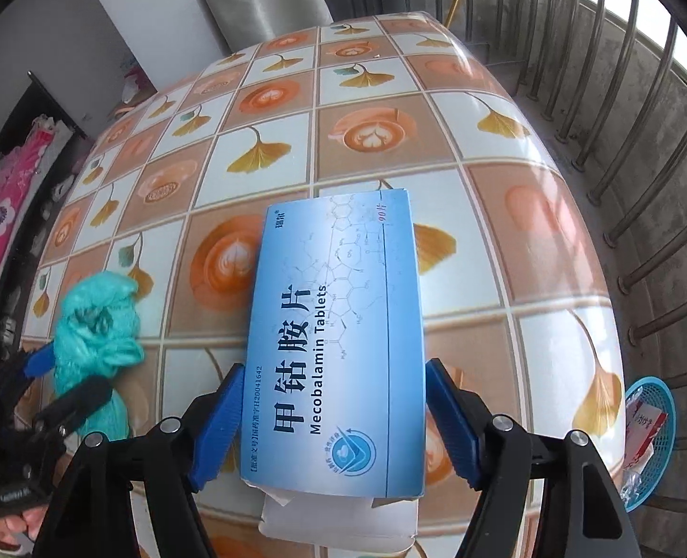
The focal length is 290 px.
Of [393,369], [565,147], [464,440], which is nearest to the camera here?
[464,440]

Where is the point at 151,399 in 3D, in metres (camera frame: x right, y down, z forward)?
(-0.121, 0.074, 0.143)

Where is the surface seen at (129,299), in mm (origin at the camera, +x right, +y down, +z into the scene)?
(-142, 12, 157)

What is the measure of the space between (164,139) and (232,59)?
0.21m

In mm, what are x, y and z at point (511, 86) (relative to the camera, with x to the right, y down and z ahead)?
(698, -805, 861)

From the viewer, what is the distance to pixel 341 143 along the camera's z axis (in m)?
0.20

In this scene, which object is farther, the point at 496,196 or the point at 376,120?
the point at 376,120

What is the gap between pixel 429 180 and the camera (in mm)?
175

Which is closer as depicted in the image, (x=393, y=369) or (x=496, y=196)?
(x=393, y=369)

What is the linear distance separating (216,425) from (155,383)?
0.348 ft

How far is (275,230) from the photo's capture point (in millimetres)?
143

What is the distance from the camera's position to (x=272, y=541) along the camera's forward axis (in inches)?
3.94

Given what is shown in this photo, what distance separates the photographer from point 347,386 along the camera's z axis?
0.10m

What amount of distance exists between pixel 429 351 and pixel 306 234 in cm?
8.1

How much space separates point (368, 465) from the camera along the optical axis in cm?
8.5

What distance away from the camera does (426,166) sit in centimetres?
18.0

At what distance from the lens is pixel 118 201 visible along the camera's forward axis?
0.777 feet

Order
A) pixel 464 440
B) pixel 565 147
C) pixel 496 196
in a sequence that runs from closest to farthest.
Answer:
pixel 464 440 < pixel 496 196 < pixel 565 147

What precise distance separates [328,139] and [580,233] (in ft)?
0.64

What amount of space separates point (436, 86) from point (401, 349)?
0.25 m

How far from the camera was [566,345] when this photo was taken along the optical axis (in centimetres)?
11.8

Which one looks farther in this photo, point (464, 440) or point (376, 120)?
point (376, 120)

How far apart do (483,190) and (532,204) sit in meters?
0.04
